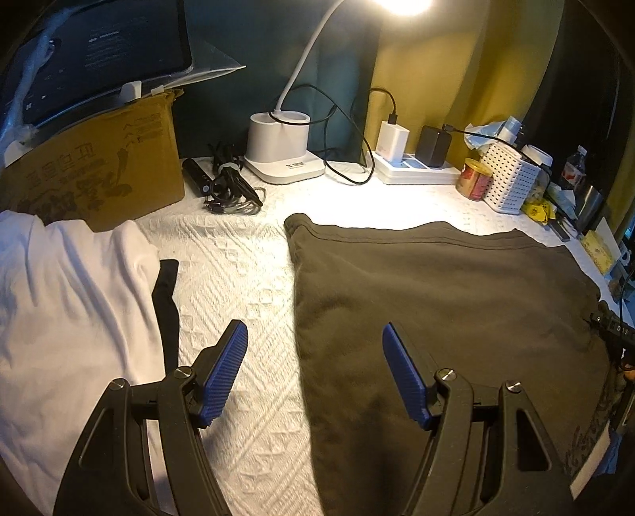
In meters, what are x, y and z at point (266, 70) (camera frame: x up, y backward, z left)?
(0.246, -0.238, 0.062)

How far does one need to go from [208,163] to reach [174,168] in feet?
0.33

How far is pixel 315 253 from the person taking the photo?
0.660 feet

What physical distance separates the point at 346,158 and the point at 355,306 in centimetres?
29.3

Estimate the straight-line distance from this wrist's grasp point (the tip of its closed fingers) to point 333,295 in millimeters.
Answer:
43

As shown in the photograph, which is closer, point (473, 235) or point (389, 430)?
point (389, 430)

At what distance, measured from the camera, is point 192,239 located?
204mm

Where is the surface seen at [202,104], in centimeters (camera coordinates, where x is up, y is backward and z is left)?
(21.1, -25.3, 15.2)

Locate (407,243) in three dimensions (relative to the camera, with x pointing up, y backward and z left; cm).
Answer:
(1.9, -23.9, -9.5)

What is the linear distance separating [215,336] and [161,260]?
0.08 metres

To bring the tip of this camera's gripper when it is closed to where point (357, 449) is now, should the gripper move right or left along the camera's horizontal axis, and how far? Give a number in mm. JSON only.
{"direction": "right", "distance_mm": 24}

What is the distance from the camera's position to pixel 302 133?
30.4 centimetres

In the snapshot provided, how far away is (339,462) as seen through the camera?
0.10 m

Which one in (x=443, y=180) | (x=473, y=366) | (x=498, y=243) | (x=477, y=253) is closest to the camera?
(x=473, y=366)

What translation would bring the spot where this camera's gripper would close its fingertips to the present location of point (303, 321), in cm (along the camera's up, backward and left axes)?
(-0.5, -3.0, 0.8)

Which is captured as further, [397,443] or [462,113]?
[462,113]

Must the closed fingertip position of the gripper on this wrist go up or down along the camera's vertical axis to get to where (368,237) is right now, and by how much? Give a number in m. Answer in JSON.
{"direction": "up", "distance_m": 0.058}

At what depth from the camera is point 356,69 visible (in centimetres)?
26.5

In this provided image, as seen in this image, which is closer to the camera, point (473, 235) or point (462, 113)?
point (473, 235)

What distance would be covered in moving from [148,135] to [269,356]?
217 mm

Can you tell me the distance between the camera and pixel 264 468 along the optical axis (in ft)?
0.32

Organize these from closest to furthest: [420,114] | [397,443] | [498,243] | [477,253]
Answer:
[397,443], [477,253], [498,243], [420,114]

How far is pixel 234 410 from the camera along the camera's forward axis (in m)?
0.12

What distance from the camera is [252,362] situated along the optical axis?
14.3 cm

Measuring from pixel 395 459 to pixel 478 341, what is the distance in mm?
123

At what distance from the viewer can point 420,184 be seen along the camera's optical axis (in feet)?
1.17

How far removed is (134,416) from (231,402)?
0.250ft
